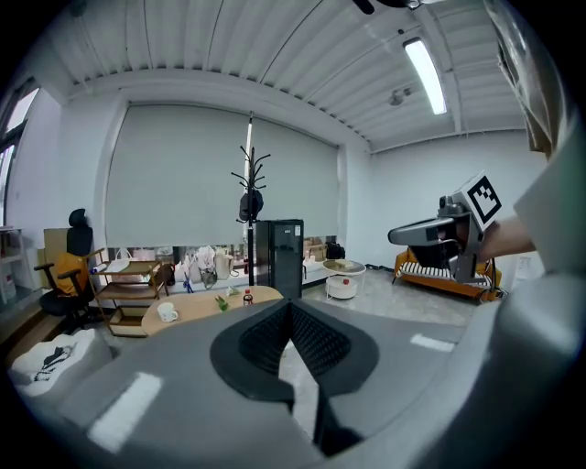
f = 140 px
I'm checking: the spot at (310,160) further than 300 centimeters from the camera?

No.

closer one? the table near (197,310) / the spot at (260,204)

That would be the table near (197,310).

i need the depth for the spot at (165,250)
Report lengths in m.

Estimated at 1.272 meters.

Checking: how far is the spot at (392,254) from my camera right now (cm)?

I'd estimate 263.7 centimeters.

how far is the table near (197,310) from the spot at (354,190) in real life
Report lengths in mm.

The distance is about 2936 millimeters.

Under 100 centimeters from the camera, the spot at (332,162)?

No.

